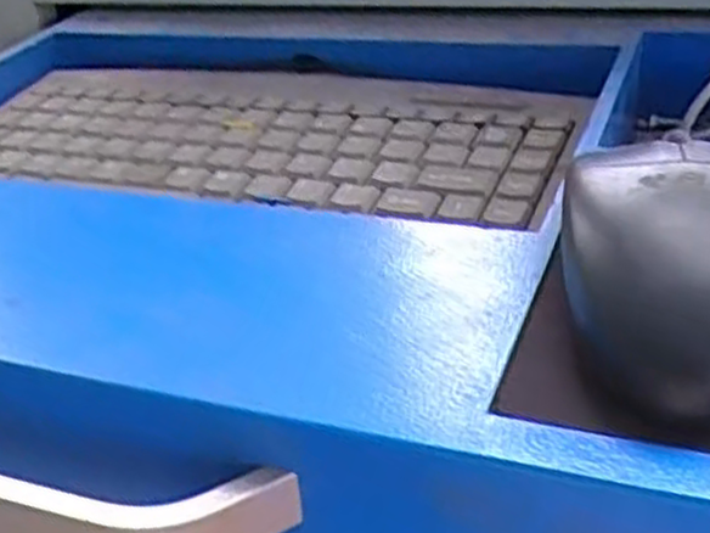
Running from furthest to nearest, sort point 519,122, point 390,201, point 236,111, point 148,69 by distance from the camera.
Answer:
point 148,69 > point 236,111 > point 519,122 > point 390,201

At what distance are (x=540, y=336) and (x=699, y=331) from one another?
1.56 inches

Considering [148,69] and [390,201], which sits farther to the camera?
[148,69]

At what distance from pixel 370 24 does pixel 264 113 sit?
95 mm

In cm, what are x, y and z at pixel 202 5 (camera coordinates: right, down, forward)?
(-8.4, -14.4, 51.5)

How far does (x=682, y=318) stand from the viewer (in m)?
0.212

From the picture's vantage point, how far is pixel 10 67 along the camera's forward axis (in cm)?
48.2

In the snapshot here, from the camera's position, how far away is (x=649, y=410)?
210 millimetres

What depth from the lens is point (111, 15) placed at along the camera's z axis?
0.522 meters

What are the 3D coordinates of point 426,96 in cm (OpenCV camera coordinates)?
(3.2, -7.6, 42.0)

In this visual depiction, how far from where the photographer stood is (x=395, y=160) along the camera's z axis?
37.7cm

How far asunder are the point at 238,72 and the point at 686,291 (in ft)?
0.994

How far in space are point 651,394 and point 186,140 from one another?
0.858ft

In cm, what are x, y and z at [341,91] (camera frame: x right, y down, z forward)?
(-0.7, -8.1, 43.5)

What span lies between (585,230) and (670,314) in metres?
0.030

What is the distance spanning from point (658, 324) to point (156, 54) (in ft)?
1.152

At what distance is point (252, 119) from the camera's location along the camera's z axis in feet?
1.378

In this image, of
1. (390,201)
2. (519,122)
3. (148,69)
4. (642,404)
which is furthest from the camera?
(148,69)

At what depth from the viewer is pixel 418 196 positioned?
35.2 centimetres

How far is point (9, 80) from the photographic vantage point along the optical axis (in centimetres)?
48.1

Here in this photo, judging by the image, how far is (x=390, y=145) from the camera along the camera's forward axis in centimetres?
38.8

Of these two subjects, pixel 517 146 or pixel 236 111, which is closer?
pixel 517 146

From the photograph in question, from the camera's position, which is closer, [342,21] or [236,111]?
[236,111]
